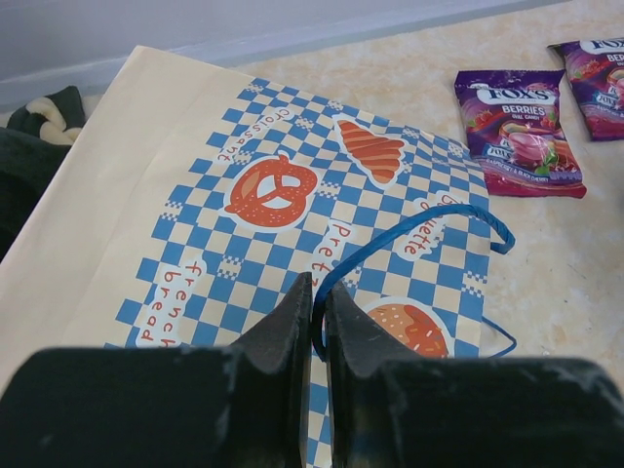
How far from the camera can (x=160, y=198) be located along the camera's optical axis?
0.225 m

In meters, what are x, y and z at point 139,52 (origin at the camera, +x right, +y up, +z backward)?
(-0.135, 0.139, -0.287)

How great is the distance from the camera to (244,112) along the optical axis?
0.849 ft

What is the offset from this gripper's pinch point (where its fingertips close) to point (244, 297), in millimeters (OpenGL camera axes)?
(-38, -13, -47)

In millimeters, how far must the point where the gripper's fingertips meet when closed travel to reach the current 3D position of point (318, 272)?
44

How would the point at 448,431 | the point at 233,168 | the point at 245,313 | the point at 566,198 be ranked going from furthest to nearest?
the point at 566,198
the point at 233,168
the point at 245,313
the point at 448,431

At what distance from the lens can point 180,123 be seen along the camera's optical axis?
0.254 meters

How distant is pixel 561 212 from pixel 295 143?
0.361 m

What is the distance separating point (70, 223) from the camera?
229mm

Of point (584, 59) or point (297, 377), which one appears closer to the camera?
point (297, 377)

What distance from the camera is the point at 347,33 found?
513mm

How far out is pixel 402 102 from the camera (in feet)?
1.575

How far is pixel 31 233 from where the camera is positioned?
0.232m

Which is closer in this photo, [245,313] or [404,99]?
[245,313]

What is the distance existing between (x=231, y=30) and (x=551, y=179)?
42.8 centimetres

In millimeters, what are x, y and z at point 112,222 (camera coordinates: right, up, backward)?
(-120, 7, -222)

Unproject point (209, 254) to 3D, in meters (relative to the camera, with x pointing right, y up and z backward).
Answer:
(-0.059, -0.011, -0.209)

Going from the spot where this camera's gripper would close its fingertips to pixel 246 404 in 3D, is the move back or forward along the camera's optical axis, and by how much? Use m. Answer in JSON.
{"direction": "back", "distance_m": 0.105}

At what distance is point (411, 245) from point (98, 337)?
0.554 ft

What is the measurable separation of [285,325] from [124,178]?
19.0 centimetres

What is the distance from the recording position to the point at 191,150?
0.242 meters

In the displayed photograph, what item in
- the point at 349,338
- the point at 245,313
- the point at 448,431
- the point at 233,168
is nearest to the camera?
the point at 448,431

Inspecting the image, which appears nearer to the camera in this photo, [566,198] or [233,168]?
[233,168]

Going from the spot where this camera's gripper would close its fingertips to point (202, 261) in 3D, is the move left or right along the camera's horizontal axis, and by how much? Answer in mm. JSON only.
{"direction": "left", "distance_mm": 63}

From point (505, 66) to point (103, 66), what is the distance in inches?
20.51

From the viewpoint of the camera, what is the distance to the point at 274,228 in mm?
210

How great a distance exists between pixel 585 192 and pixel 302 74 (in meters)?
0.371
